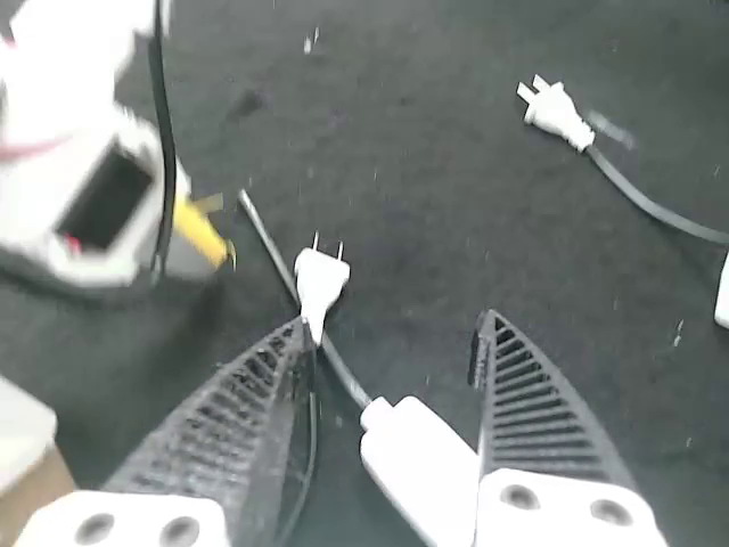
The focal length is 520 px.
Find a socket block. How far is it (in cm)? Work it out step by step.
Location: (420, 462)
Edges: (391, 499), (461, 438)
Apparent size = √((461 - 391)² + (499 - 438)²) = 93 px
True size ≈ 3.3 cm
Depth = focal length · true size / apparent size = 520 · 3.3 / 93 = 18.5 cm
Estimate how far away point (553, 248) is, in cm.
25.6
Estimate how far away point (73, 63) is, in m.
0.138
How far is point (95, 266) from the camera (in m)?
0.155
